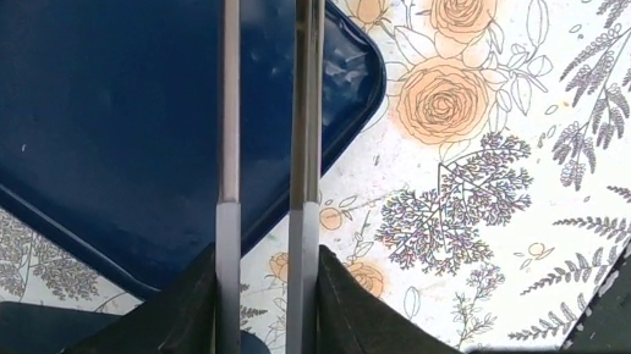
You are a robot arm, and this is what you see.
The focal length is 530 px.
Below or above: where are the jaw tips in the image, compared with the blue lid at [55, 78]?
below

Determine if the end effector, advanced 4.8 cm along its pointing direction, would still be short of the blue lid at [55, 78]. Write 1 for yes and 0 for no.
1

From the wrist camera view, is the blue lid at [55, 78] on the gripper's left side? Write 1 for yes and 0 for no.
1

